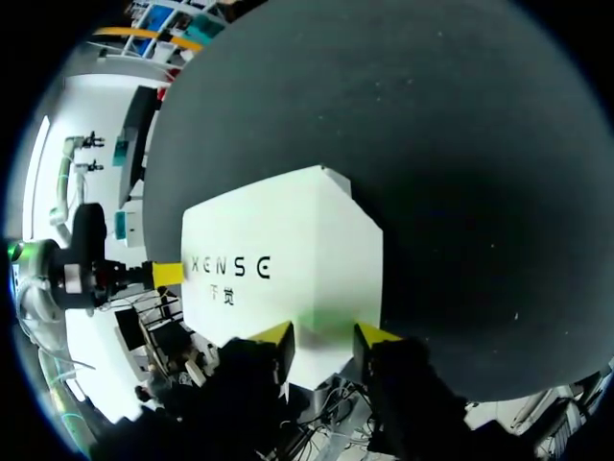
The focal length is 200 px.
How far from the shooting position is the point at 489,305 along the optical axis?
0.105 meters

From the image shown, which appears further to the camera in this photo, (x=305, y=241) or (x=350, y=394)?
(x=350, y=394)

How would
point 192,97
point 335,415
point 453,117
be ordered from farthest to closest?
point 335,415 > point 192,97 > point 453,117

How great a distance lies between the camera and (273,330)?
0.309ft

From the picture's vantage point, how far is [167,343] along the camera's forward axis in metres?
1.725

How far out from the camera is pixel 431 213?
123mm

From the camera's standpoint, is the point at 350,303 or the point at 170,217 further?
the point at 170,217

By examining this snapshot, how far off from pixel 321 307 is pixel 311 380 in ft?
0.164

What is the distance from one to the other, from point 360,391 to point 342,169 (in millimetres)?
1088

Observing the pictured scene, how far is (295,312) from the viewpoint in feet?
0.368

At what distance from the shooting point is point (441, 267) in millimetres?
122

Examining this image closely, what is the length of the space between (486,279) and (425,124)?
12.1 centimetres

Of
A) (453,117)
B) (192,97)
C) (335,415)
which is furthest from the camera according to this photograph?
(335,415)

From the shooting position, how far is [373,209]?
142mm

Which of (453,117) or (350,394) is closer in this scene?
(453,117)

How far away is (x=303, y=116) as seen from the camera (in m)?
0.160

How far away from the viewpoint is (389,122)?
12.6cm

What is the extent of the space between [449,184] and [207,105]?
1.217ft

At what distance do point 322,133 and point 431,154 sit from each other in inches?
3.57

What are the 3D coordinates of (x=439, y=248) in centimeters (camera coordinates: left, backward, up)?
(-8.2, -12.2, -0.1)

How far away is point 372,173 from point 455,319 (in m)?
0.127

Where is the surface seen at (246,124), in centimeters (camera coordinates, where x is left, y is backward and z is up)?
(9.0, -19.6, 14.6)

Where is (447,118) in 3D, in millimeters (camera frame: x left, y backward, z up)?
(-94, -104, 95)
